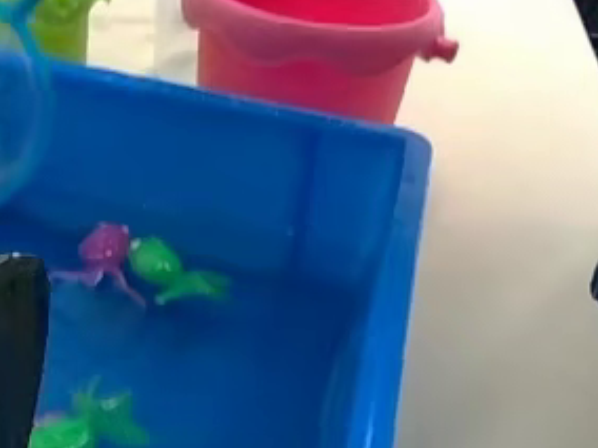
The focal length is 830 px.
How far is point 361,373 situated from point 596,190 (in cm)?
30.5

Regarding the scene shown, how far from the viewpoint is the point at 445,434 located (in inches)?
11.11

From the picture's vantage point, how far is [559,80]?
0.59 metres

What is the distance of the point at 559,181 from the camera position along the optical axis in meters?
0.47

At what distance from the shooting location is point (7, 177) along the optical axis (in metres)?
0.30

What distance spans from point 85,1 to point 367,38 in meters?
0.12

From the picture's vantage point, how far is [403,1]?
0.40 meters

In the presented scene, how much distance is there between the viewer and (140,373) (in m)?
0.27

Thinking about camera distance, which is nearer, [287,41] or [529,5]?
[287,41]

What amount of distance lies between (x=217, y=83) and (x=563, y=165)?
0.778ft

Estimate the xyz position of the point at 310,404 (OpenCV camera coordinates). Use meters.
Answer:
(0.003, 0.059, 0.267)

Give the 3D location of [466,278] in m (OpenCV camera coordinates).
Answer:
(0.074, 0.025, 0.370)

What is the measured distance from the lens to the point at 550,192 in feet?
1.50

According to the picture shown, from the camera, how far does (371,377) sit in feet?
0.66

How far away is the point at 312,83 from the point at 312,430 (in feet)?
0.46

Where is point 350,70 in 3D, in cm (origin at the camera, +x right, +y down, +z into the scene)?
(1.9, -5.9, 32.9)

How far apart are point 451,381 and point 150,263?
12.1 centimetres

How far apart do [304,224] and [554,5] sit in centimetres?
49.2

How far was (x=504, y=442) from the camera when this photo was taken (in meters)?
0.28

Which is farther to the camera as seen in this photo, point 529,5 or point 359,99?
point 529,5
